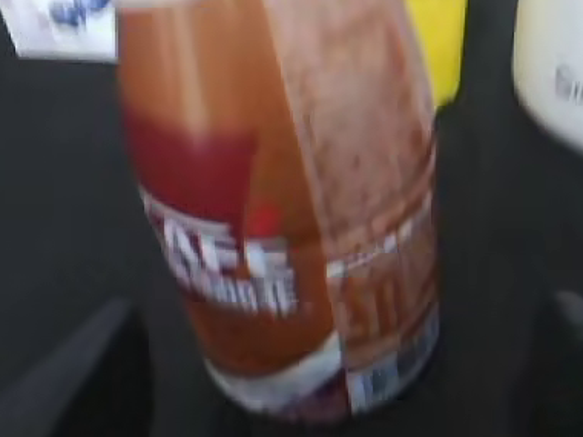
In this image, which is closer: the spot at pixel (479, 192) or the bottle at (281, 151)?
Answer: It looks like the bottle at (281, 151) is nearer.
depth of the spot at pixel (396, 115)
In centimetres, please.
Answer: About 11.9cm.
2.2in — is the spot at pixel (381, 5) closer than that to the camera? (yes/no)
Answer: No.
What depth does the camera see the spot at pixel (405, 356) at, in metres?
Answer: 0.152m or so.
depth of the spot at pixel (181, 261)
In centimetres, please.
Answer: It's roughly 13.6cm from the lens.
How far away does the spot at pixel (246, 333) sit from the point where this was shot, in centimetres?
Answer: Its depth is about 14.1cm.
